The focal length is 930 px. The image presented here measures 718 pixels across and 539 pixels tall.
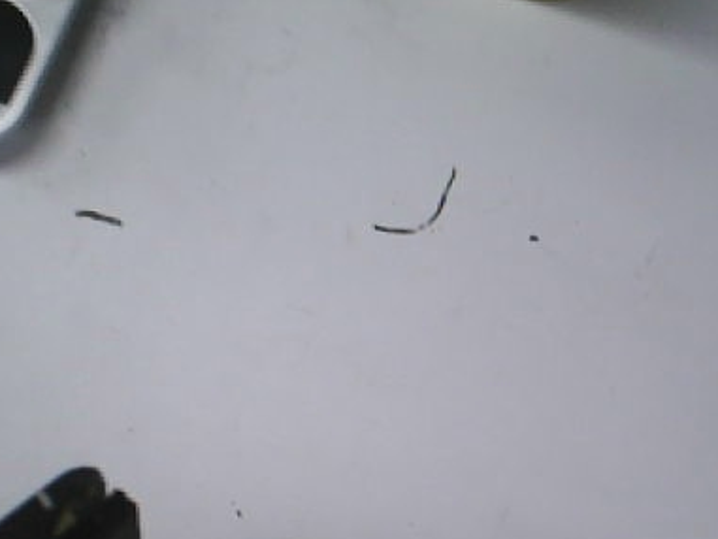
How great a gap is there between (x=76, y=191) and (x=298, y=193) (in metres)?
0.074

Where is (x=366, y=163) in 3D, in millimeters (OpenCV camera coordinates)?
(3, -38, 328)

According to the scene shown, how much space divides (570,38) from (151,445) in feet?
0.680

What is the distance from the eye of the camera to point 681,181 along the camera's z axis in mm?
332

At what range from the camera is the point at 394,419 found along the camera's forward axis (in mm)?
306

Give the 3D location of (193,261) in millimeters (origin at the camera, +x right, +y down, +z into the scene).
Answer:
(-55, -3, 316)

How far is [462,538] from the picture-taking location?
0.296 meters

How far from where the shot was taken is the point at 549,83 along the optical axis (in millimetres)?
339

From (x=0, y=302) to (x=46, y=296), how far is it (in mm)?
14

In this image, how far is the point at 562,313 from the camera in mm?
317

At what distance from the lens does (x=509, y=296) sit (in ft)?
1.044

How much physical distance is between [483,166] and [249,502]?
5.50 inches

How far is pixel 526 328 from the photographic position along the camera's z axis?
0.315 meters

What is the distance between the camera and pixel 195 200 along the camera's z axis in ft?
1.053

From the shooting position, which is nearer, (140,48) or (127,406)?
(127,406)

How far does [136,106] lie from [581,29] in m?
0.164

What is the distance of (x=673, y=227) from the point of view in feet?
1.074

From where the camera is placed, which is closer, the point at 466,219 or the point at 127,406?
the point at 127,406

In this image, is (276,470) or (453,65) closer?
(276,470)

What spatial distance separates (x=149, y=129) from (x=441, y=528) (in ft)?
0.548

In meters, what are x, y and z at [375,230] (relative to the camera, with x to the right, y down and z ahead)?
(0.006, -0.013, 0.322)
